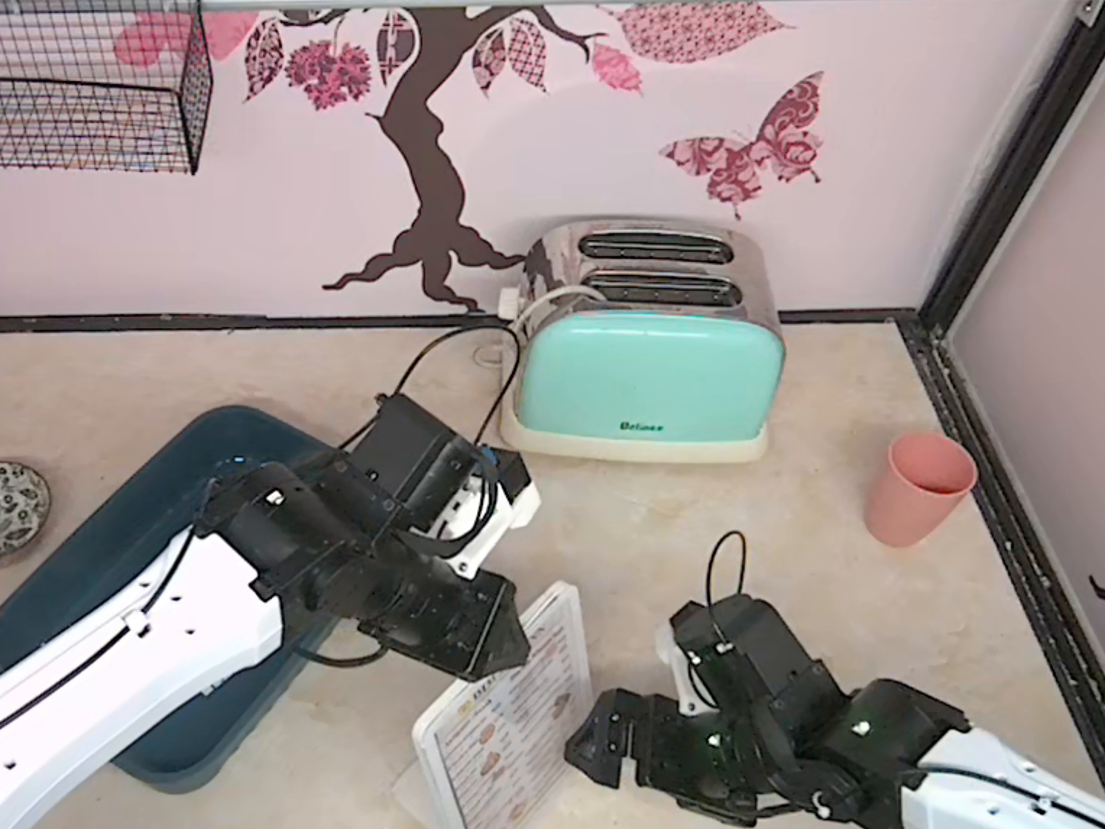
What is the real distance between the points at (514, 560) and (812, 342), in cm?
48.1
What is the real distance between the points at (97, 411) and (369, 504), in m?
0.67
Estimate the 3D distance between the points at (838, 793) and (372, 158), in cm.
77.3
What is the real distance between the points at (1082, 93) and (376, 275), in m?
0.74
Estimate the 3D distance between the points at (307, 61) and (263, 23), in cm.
5.6
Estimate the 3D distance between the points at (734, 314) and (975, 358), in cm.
43.2
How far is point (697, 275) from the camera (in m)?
1.00
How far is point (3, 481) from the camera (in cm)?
104.3
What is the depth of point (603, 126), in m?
1.10
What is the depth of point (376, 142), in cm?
110.2
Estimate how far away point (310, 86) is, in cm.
105.2
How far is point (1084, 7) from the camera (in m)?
0.97
